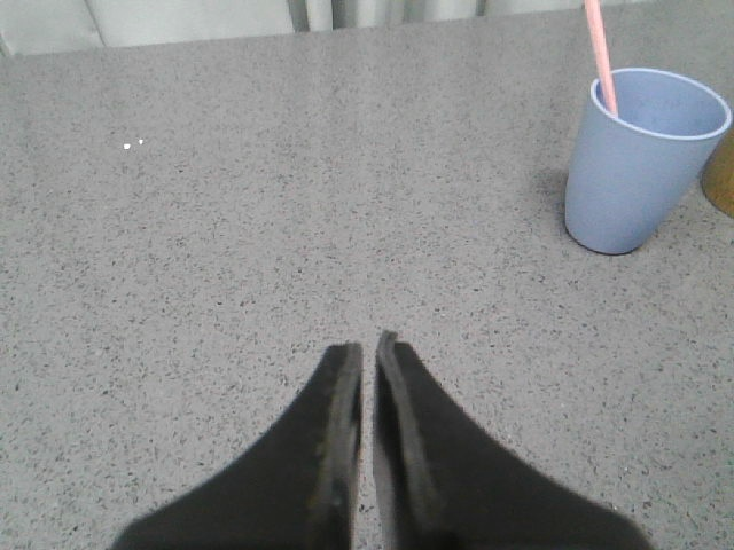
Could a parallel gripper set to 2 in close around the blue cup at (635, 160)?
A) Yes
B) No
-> B) No
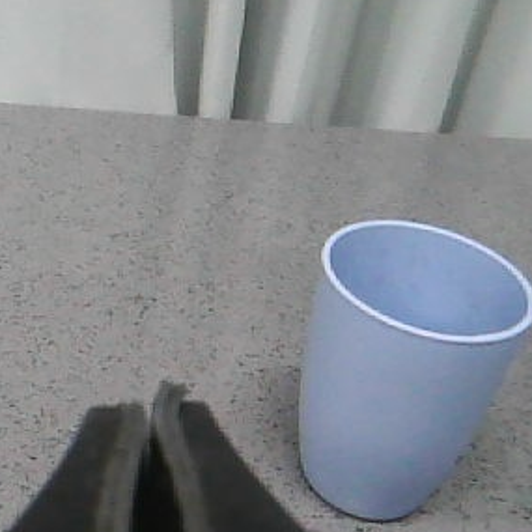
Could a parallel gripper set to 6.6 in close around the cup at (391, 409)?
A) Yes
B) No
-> A) Yes
